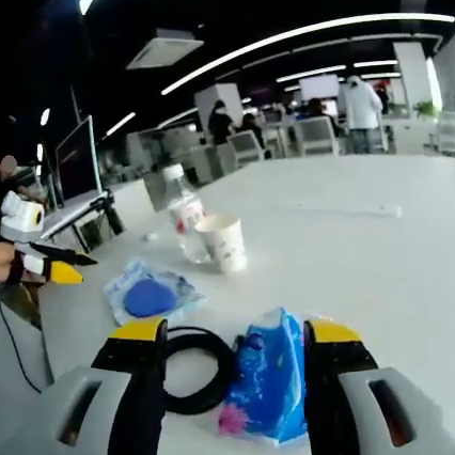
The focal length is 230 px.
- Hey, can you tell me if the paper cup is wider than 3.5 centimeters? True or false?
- True
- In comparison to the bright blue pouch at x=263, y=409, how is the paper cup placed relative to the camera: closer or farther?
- Farther
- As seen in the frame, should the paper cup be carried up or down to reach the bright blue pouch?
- Down
